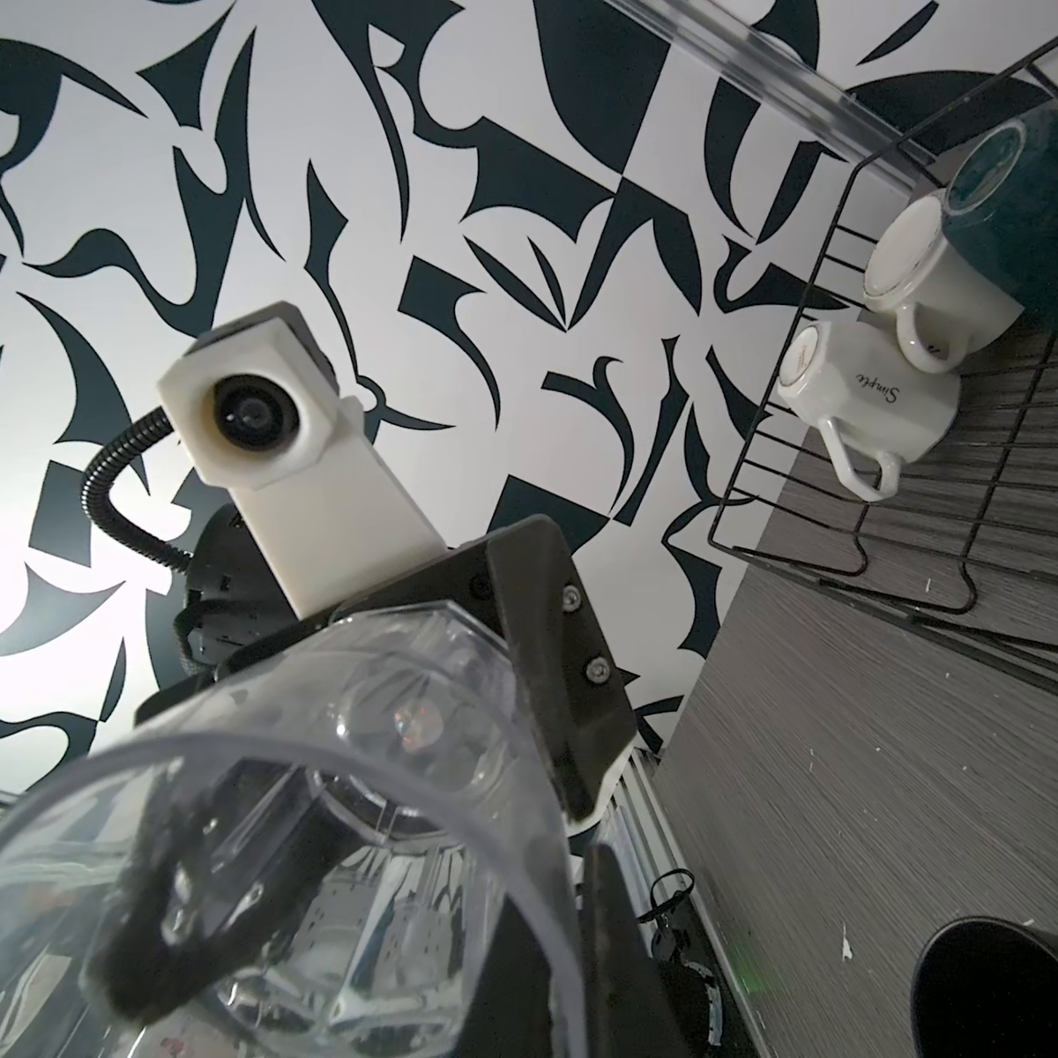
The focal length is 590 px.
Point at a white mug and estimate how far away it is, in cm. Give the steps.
Pixel: (877, 406)
Endpoints: (782, 360), (928, 449)
Apparent span = sqrt((928 - 782)^2 + (449 - 360)^2) = 171 px
Physical span: about 12.3 cm
Depth = focal length * physical span / apparent span = 590 * 12.3 / 171 = 42.4 cm
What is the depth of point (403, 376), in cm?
63.4
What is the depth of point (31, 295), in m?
0.571
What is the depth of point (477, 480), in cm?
66.7
